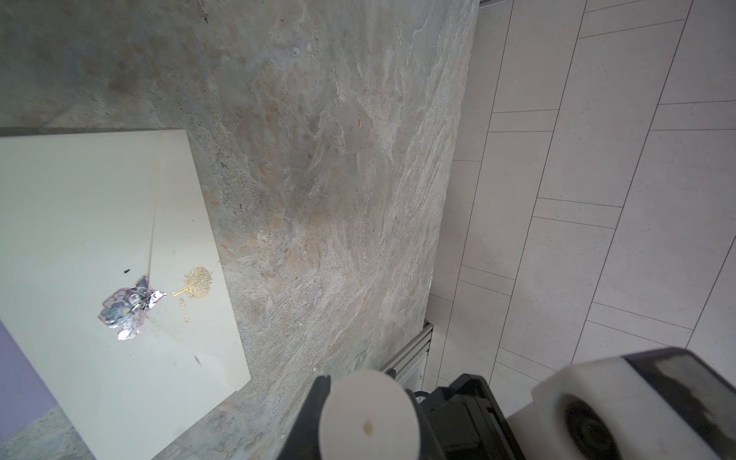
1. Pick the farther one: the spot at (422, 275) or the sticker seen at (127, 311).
the spot at (422, 275)
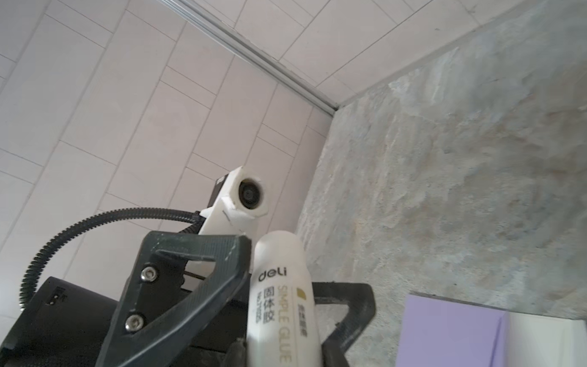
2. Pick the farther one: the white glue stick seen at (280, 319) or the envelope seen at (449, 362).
the envelope
